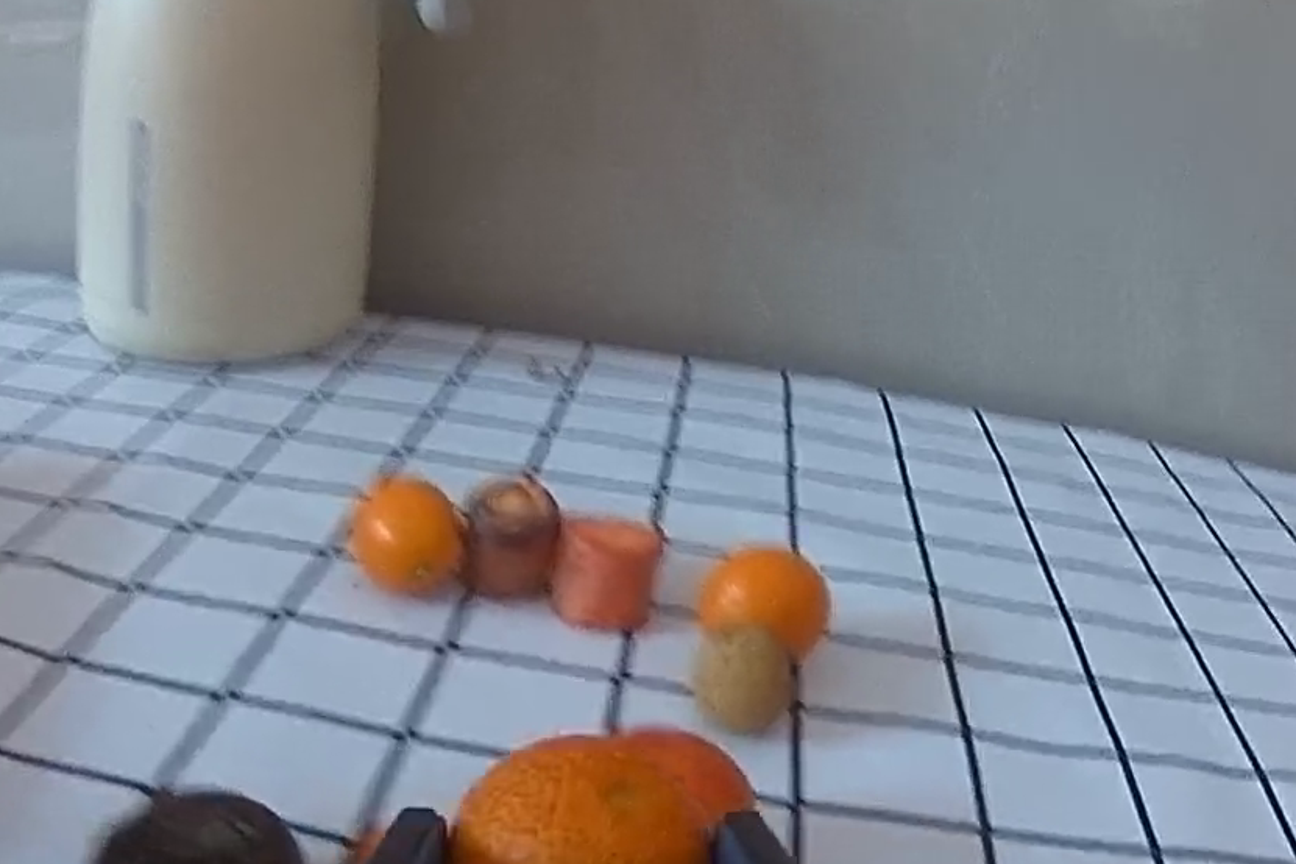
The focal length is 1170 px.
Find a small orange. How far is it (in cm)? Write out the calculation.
Pixel: (769, 590)
Edges: (709, 575), (830, 618)
Apparent size = sqrt((830 - 709)^2 + (618 - 575)^2) = 128 px
True size ≈ 3.5 cm
Depth = focal length * true size / apparent size = 1170 * 3.5 / 128 = 32.0 cm
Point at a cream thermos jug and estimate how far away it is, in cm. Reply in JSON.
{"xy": [233, 5], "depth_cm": 41.0}
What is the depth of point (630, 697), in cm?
30.6
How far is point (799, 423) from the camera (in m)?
0.497
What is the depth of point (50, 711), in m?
0.266
